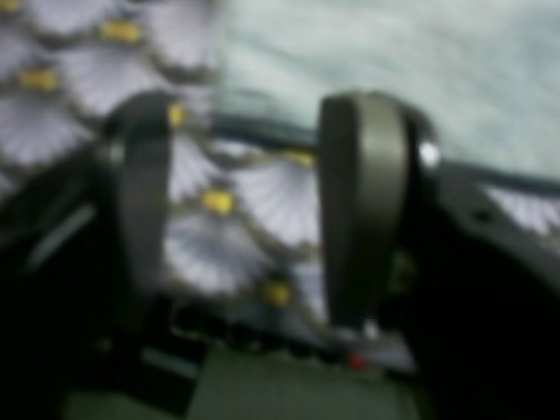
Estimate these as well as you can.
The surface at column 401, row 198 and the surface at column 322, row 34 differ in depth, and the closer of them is the surface at column 401, row 198.
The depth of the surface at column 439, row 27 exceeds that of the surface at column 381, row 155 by 7.0 cm.
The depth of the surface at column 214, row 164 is 15.9 cm.
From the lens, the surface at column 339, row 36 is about 15.9 cm away.
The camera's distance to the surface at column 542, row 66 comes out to 15.7 cm.
